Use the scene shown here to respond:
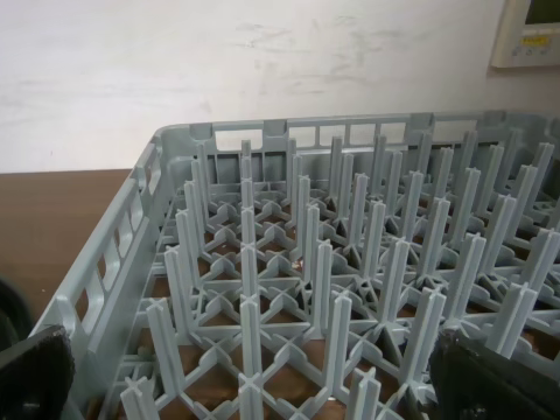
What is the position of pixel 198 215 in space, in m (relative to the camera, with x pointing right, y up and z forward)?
(-0.088, -0.006, 0.405)

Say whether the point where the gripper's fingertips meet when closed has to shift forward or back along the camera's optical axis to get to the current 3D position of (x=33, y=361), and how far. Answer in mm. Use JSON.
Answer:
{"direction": "back", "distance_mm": 20}

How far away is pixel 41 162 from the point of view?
605mm

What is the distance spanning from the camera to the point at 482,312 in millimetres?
331

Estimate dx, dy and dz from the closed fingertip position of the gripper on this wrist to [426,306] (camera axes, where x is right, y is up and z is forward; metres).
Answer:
(0.092, -0.022, 0.133)

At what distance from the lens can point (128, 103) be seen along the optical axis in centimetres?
56.8

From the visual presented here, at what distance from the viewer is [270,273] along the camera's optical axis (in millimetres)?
359

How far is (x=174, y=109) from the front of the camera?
57.9cm

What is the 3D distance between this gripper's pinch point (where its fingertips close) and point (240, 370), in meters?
0.194

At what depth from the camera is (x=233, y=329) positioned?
0.967 feet

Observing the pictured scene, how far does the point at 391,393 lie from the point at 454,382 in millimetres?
196

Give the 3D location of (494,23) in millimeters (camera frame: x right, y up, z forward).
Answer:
(306, 268, 564)

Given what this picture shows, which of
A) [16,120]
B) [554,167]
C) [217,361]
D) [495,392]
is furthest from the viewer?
[16,120]

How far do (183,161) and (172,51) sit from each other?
0.580 ft

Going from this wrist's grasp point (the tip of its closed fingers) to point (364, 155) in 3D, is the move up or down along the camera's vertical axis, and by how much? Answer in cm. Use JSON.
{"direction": "up", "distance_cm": 10.5}

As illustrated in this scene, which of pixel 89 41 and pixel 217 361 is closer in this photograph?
pixel 217 361

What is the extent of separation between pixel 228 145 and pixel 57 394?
1.662ft

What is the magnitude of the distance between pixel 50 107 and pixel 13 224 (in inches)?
8.00

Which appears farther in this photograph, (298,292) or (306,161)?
(306,161)

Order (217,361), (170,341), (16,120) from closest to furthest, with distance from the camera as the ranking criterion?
(170,341)
(217,361)
(16,120)

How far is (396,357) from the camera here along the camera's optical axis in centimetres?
28.1

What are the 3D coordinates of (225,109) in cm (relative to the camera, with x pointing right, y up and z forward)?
(-8.5, 15.8, 58.6)

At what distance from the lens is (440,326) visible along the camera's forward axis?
12.03 inches

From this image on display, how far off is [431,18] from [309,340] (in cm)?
49.1

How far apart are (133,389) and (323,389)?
0.137 meters

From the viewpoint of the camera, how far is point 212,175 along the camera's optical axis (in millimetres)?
513

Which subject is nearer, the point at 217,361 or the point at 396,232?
the point at 217,361
